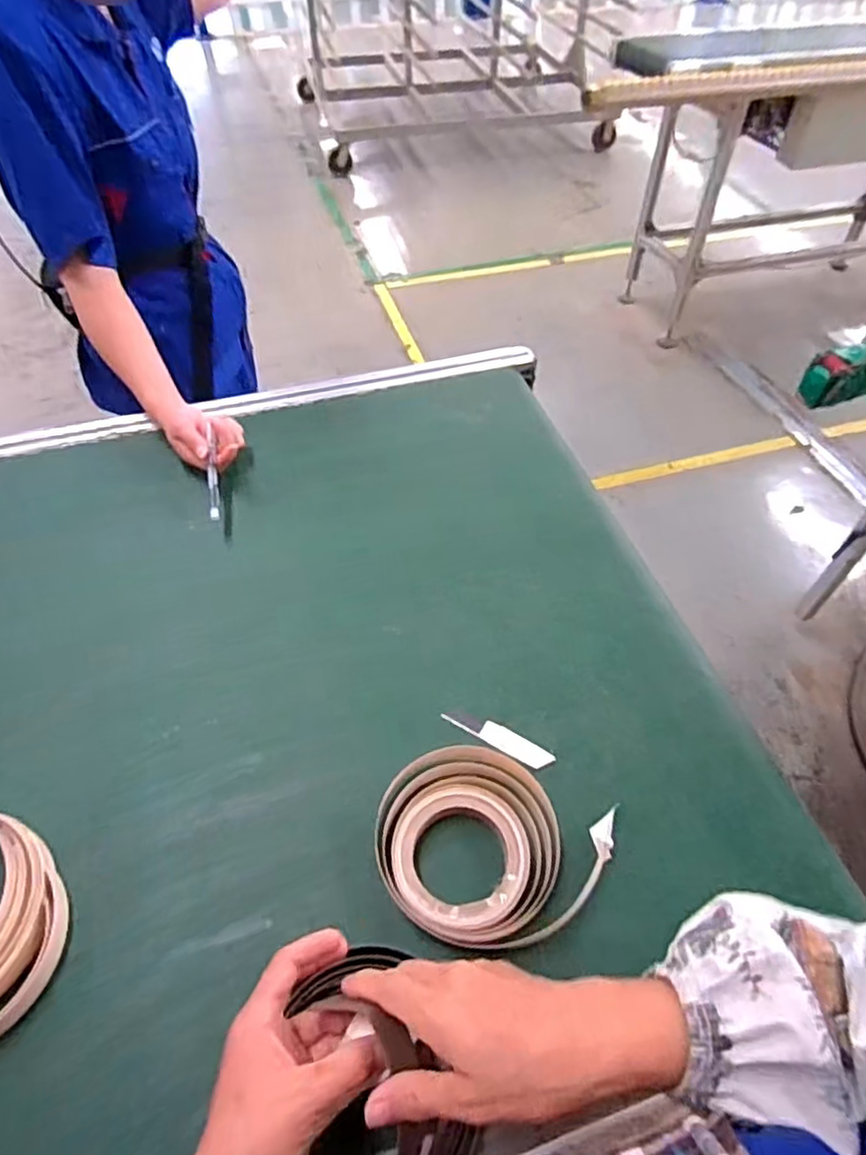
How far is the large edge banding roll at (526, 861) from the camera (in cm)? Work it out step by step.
Edge pixels: (374, 847), (614, 847)
Physical span across the view ≈ 19.6 cm
Span in the image = 614 - 374 = 240 px
Focal length ≈ 640 px
Distance = focal length · physical span / span in the image = 640 · 19.6 / 240 = 52.3 cm
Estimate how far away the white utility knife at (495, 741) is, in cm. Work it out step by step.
Edge pixels: (445, 713), (546, 768)
Physical span across the view ≈ 10.6 cm
Span in the image = √((546 - 445)² + (768 - 713)²) = 115 px
Distance = focal length · physical span / span in the image = 640 · 10.6 / 115 = 59.0 cm
